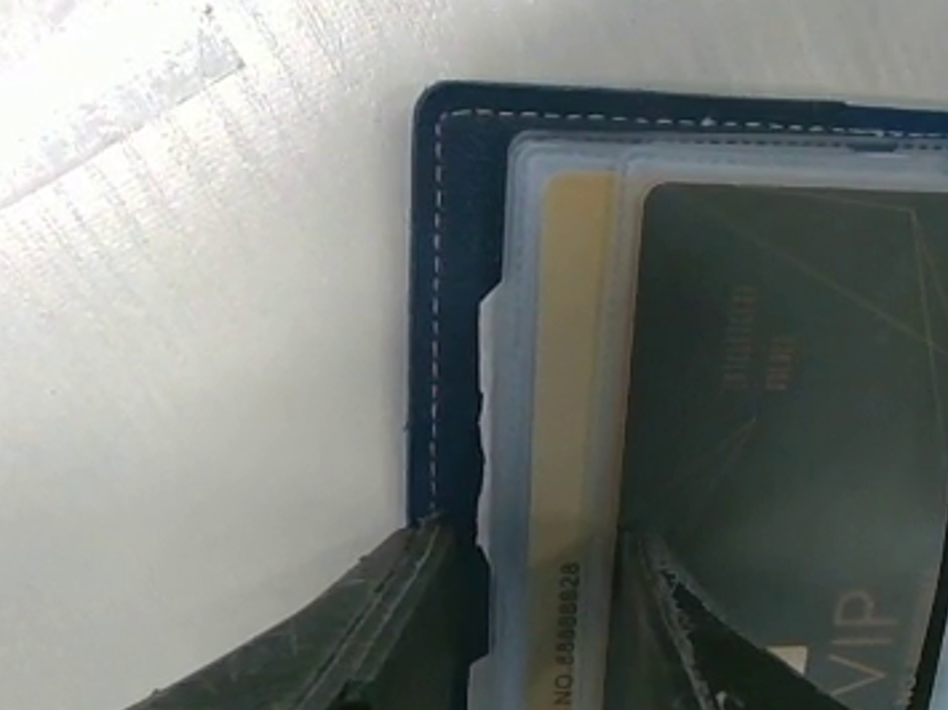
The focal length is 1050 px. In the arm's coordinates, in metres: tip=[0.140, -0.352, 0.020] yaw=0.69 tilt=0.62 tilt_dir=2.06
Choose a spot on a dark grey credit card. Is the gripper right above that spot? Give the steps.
Dark grey credit card: at (815, 353)
Going straight down, the gripper lands at: (529, 536)
Error right in the picture ≈ 0.039 m
Error up in the picture ≈ 0.027 m
Picture right, in the arm's axes = (cos(yaw), sin(yaw)) = (cos(0.69), sin(0.69)) = (0.771, 0.637)
Picture up, in the arm's axes = (-sin(yaw), cos(yaw)) = (-0.637, 0.771)
Move = error right * picture right + error up * picture up = 0.039 * (0.771, 0.637) + 0.027 * (-0.637, 0.771) = (0.013, 0.046) m
Target = tip + move = (0.140, -0.352) + (0.013, 0.046) = (0.153, -0.306) m
Distance to move = sqrt(0.013^2 + 0.046^2) = 0.048 m
Lined up (within 0.02 m)? 0.048 >= 0.02, so no
